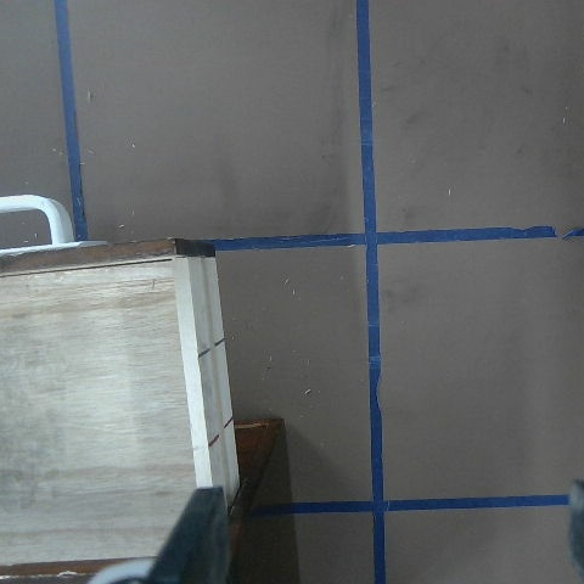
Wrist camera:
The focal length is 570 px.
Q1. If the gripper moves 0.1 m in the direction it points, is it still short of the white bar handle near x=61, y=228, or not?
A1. yes

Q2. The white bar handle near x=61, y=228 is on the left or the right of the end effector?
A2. left

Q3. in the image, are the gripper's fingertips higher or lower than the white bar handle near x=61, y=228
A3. lower

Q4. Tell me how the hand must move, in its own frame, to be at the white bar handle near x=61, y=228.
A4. left: 0.181 m; up: 0.078 m; forward: 0.173 m

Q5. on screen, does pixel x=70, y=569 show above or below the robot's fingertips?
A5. below

